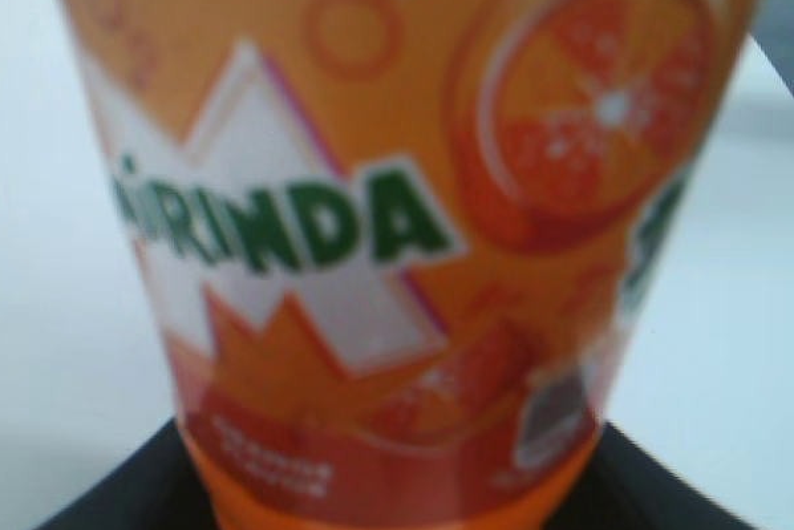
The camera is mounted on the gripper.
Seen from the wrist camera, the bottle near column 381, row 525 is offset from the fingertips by one millimetre left.
